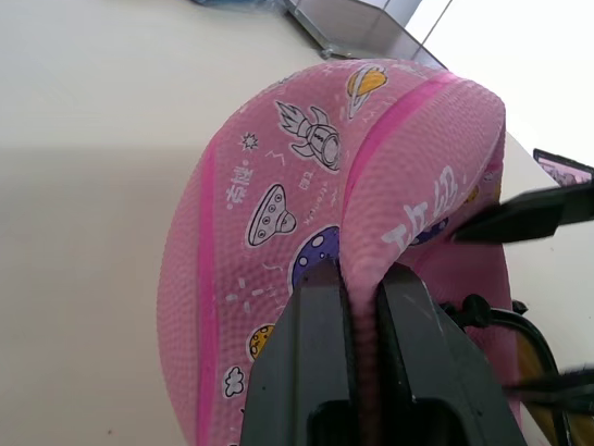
Query: Roughly how much farther back than the spot at (x=373, y=419) is the spot at (x=298, y=165), in mm? Answer in a sentence.
Result: Compared with the spot at (x=373, y=419), the spot at (x=298, y=165) is farther from the lens by 48 mm.
Query: How far is it from the spot at (x=298, y=165) over to the spot at (x=255, y=8), in mm? Answer in a sentence.
Result: The estimated distance from the spot at (x=255, y=8) to the spot at (x=298, y=165) is 479 mm.
Query: Quick one: depth of the spot at (x=422, y=151), in mm? Answer in a sentence.
Result: The z-distance from the camera to the spot at (x=422, y=151) is 86 mm.
Query: distance from camera to the spot at (x=438, y=363), in mm? Answer in a sentence.
Result: The distance between the camera and the spot at (x=438, y=363) comes out to 60 mm.
Query: How far off is the spot at (x=438, y=363) from the spot at (x=422, y=151), in mm? Answer in a sentence.
Result: A string stretched from the spot at (x=422, y=151) to the spot at (x=438, y=363) would measure 43 mm.
Query: Looking at this photo, what's the depth of the spot at (x=264, y=350), in mm? Answer in a sentence.
Result: Seen from the camera, the spot at (x=264, y=350) lies at a depth of 66 mm.
Query: Depth of the spot at (x=280, y=326) from the viewer, in mm? Answer in a sentence.
Result: Seen from the camera, the spot at (x=280, y=326) lies at a depth of 68 mm.
